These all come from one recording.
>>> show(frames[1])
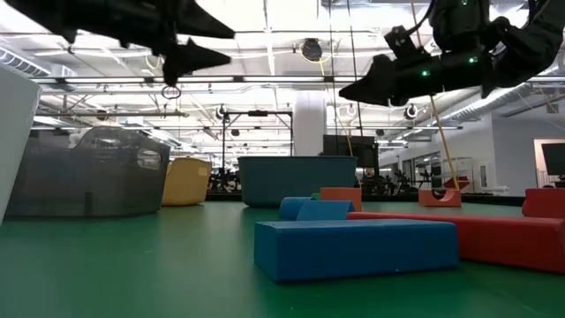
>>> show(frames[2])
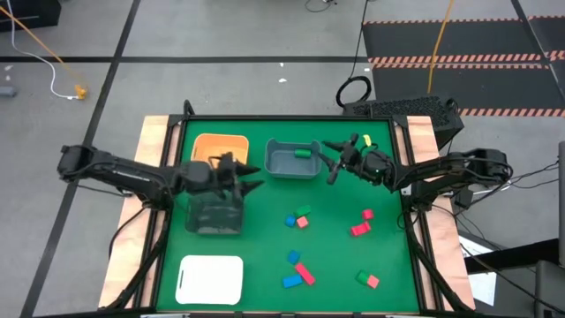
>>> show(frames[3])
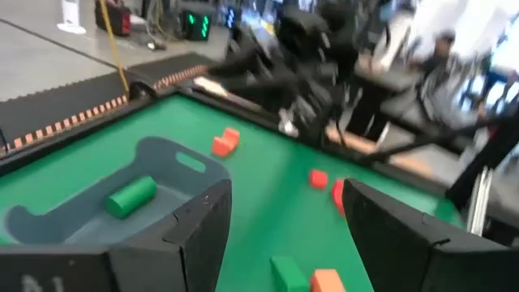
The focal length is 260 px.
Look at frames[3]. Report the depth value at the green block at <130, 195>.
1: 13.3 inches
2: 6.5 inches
1: 13.3 inches
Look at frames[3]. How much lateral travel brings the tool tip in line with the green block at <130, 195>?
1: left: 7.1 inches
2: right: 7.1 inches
1: left: 7.1 inches
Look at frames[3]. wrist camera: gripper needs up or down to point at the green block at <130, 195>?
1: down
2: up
1: down
